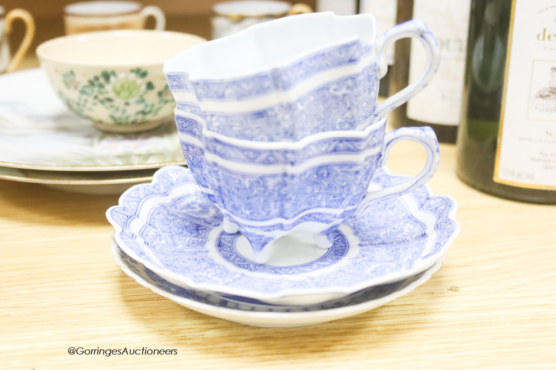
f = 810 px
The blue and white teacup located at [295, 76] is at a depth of 28.2 centimetres.
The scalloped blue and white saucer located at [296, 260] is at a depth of 31.8 centimetres.
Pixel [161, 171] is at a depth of 37.3 centimetres.
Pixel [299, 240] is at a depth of 33.3 centimetres.
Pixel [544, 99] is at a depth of 37.6 centimetres.
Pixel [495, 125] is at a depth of 40.5 centimetres.
